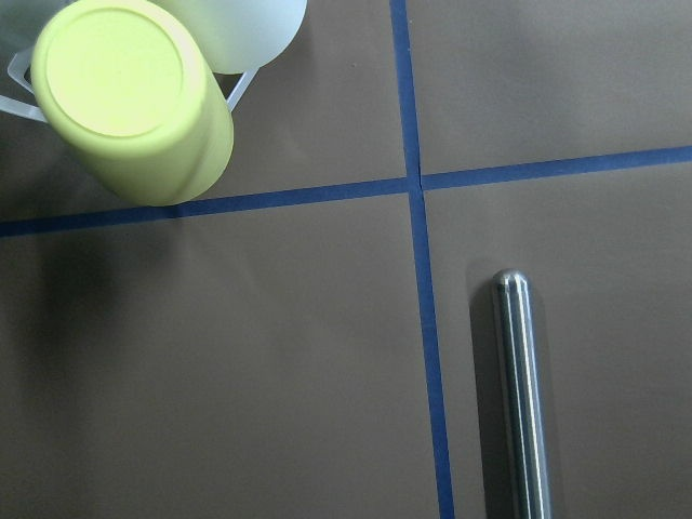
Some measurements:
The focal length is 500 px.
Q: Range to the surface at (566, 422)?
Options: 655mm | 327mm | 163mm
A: 327mm
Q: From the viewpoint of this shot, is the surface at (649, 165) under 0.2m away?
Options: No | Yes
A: No
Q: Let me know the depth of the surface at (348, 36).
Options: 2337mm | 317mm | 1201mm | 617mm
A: 317mm
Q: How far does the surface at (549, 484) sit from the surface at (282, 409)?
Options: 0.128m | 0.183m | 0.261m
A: 0.183m
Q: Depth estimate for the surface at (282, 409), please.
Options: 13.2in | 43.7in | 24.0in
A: 13.2in
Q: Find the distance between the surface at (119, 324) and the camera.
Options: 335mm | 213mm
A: 335mm
